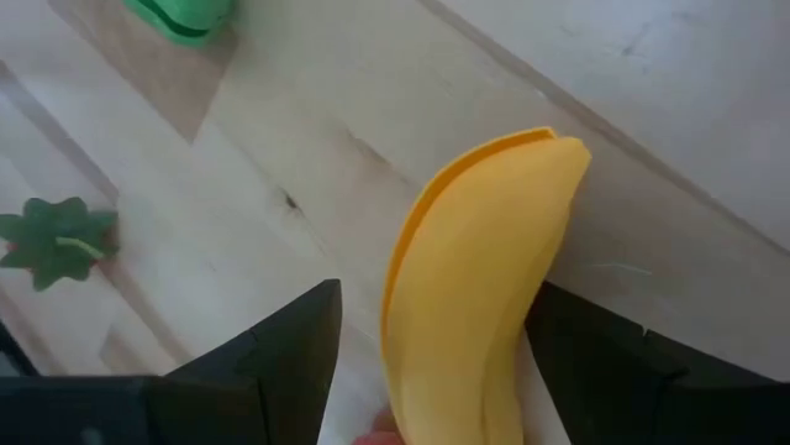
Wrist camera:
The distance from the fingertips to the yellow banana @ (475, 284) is 2 centimeters.
